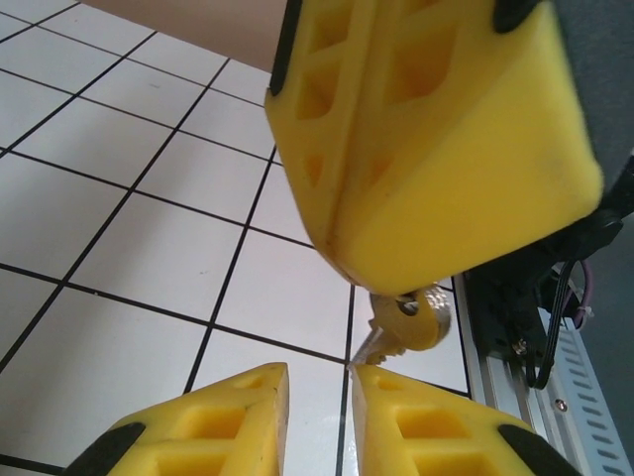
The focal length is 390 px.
Gripper needs to go left or right to reach the key located at (x=412, y=321)? Tell me briefly.

Confirmed: right.

Up or down in the image to point at the key located at (x=412, y=321)? Tell me briefly.

In the picture, up.

